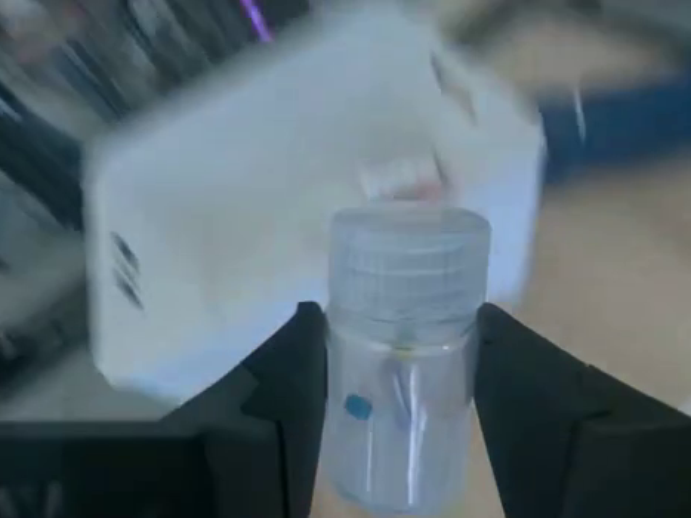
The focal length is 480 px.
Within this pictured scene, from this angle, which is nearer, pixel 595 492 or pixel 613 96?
pixel 595 492

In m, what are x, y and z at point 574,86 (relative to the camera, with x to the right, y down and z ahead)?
(0.311, -0.234, 0.644)

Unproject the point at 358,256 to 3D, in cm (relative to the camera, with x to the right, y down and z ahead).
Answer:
(0.3, 0.0, 9.4)

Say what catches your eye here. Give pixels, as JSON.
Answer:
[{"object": "clear bottle", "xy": [398, 370]}]

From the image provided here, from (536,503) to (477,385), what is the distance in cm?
2.6

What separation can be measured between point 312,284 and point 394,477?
0.969 ft

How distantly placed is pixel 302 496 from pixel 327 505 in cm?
41.8

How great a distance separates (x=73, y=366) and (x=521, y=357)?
0.747m

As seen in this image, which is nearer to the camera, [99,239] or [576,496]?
[576,496]

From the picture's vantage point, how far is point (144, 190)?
0.545m

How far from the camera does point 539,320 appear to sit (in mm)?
489

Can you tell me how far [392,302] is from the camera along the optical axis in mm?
92

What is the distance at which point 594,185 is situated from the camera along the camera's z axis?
0.553m

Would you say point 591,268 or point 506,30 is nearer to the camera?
point 591,268

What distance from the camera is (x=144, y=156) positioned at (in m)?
0.533

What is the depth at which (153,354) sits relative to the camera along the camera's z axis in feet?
1.197

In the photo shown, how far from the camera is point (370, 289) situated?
0.093m

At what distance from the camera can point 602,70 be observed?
64.3cm
